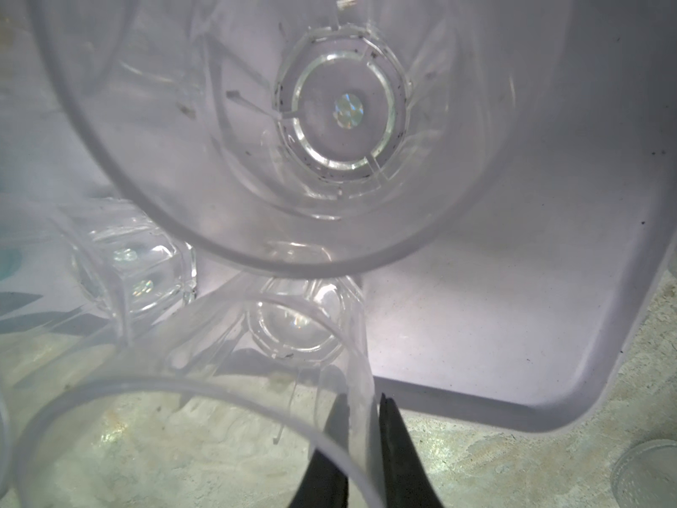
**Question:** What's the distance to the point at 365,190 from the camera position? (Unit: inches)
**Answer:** approx. 5.3 inches

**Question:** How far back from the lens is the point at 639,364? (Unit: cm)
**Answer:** approx. 14.6 centimeters

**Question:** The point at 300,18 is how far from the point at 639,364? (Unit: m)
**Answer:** approx. 0.239 meters

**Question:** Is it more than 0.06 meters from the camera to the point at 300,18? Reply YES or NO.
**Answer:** YES

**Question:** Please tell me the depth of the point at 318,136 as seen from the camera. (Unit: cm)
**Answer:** approx. 13.2 centimeters

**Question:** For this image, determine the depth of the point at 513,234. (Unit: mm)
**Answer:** approx. 134 millimeters

